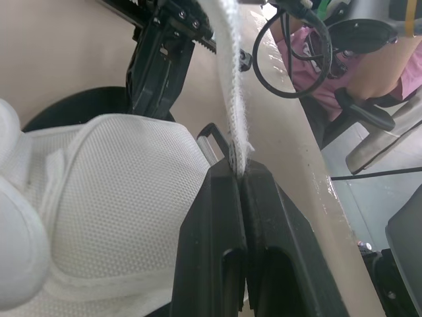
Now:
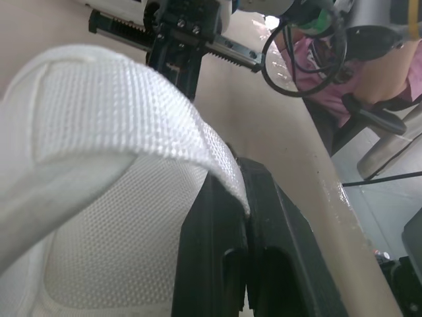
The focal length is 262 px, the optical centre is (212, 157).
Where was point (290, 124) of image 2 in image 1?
[283, 117]
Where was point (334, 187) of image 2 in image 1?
[323, 180]
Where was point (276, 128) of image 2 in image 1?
[270, 121]
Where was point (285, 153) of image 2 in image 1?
[277, 146]
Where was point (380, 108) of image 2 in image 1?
[371, 104]
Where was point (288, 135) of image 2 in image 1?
[281, 128]
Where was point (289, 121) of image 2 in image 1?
[282, 114]
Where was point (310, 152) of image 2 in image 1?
[302, 145]
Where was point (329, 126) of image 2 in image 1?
[321, 120]
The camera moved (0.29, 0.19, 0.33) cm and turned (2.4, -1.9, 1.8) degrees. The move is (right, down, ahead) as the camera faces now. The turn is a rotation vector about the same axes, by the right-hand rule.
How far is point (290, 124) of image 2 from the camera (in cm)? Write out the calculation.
In image 1: (283, 117)
Lens distortion: small
With the camera's turn undone = (283, 117) rotated by (-2.4, 1.9, -1.8) degrees = (291, 125)
Parallax in x = 291 - 290 = 1 px, too small to triangulate
Estimated depth ~ 33.4 cm
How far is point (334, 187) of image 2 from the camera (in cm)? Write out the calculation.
In image 1: (323, 180)
Lens distortion: small
With the camera's turn undone = (323, 180) rotated by (-2.4, 1.9, -1.8) degrees = (335, 188)
Parallax in x = 335 - 334 = 1 px, too small to triangulate
Estimated depth ~ 28.8 cm
